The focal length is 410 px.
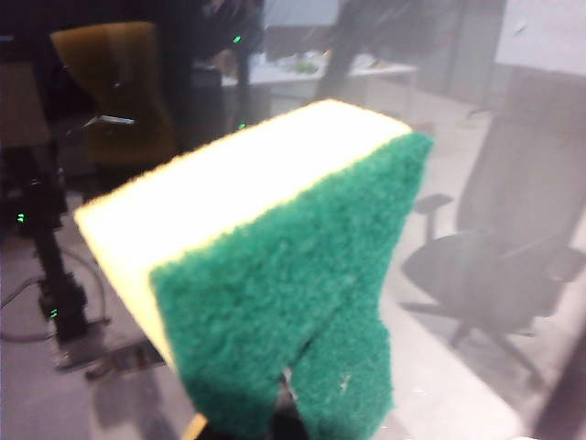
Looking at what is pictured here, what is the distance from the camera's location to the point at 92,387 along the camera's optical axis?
82.4 centimetres

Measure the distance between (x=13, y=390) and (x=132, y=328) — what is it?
0.791 feet

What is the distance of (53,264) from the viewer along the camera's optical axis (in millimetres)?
779

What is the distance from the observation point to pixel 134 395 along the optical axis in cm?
80.9

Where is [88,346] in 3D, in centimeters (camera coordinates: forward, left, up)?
(87.9, 44.7, -26.5)

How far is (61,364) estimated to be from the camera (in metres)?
0.843

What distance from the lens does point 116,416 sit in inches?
30.35

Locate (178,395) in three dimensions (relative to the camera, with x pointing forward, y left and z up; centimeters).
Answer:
(81.0, 23.8, -33.8)

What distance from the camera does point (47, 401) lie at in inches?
31.45

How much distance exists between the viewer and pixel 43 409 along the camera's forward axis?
78.4cm

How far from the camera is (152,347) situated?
915 mm

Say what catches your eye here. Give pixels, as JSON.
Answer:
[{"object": "sponge", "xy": [266, 276]}]
